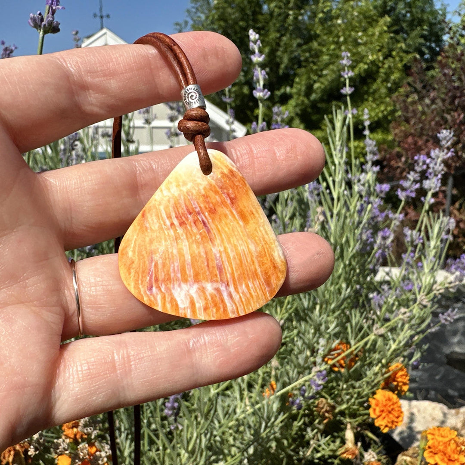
Tell me the distance from the camera to the brown leather cord at (191,116). Answer in cm.
=> Close to 18 centimetres.
What's the depth to point (32,385) (cm)?
=> The depth is 18 centimetres.
What is the distance between the camera and the leather knot (cm)?
=> I'd say 19 centimetres.
Point (93,98) is how far from the camera (cm)?
=> Looks like 20 centimetres.
Distance of point (147,345) relative to the brown leather cord at (191,116) (cm)?
=> ~7 centimetres
